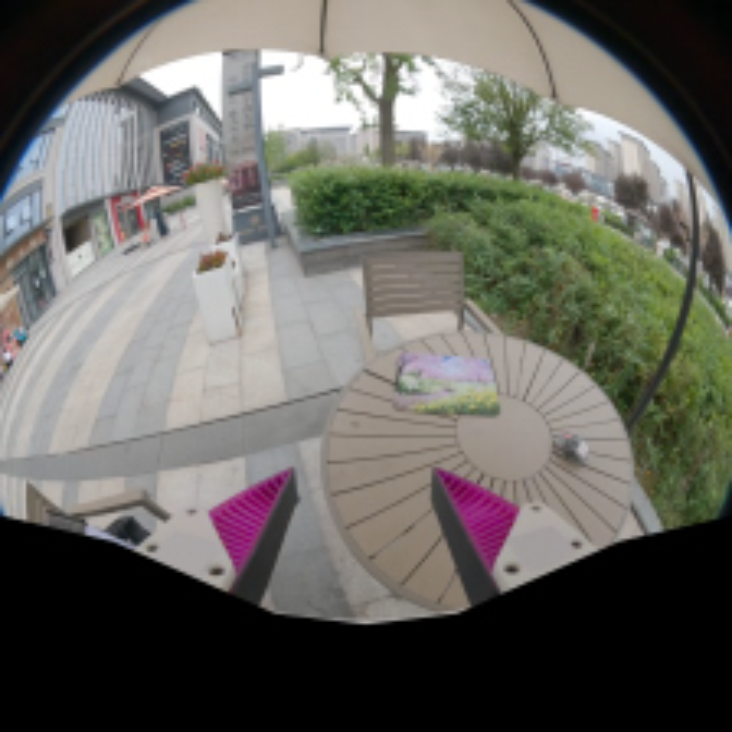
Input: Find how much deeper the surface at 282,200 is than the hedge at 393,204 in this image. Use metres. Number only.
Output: 2.19
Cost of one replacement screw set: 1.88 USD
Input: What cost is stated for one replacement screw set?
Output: 1.88 USD
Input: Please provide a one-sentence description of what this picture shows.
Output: The picture shows a paved outdoor seating area with a round slatted table bearing a flat, colourful item with a floral landscape design, beside green hedges, white planters and buildings, with a gripper in the foreground.
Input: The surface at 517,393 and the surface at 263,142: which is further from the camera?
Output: surface at 263,142
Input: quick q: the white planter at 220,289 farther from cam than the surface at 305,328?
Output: no
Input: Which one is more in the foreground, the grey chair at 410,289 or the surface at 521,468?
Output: surface at 521,468
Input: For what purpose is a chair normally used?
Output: A chair is normally used for sitting.
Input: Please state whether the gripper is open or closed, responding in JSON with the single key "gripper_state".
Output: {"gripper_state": "open"}
